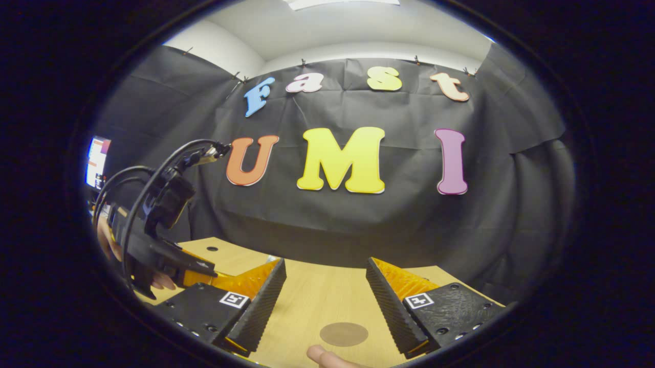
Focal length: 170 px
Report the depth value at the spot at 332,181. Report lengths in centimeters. The range from the camera to the spot at 332,181 is 66.5 cm.
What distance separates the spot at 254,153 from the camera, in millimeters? The spot at 254,153 has a depth from the camera of 796 mm.
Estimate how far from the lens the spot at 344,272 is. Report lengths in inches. Seen from the camera, the spot at 344,272 lies at a depth of 21.8 in.
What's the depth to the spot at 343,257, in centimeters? The camera sees the spot at 343,257 at a depth of 60.6 cm.
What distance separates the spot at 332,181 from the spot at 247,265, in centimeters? The distance of the spot at 332,181 from the spot at 247,265 is about 51.7 cm.
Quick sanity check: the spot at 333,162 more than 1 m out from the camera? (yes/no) No.
